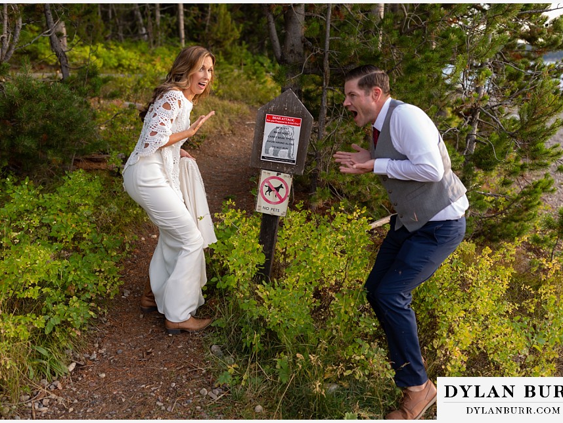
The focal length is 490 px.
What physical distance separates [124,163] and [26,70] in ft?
5.16

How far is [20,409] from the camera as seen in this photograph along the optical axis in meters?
2.96

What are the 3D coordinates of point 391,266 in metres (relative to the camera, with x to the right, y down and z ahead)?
(0.64, 0.32, 2.90)

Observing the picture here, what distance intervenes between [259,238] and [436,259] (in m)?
1.42

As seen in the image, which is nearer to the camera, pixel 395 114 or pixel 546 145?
pixel 395 114

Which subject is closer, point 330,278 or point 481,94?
point 330,278

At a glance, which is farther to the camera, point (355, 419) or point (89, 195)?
point (89, 195)

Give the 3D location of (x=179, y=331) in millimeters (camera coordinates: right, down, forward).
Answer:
(-759, 890, 3625)

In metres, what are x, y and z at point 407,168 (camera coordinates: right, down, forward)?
(0.68, -0.23, 2.67)

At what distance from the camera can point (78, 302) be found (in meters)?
3.33

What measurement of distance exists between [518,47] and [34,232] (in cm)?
595

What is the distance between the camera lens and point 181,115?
11.0ft

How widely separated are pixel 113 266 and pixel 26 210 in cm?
104

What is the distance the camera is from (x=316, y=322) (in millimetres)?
3546

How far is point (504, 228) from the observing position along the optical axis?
5.47 meters

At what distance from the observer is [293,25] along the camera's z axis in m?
5.16

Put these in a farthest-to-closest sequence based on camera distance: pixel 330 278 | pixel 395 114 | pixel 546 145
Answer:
pixel 546 145 > pixel 330 278 > pixel 395 114

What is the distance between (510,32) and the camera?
5.78 metres

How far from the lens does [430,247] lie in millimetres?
2781

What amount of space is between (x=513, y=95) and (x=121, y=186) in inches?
170

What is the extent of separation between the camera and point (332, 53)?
4948mm

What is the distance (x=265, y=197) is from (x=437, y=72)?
2090 mm

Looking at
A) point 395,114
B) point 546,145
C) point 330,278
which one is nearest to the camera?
point 395,114
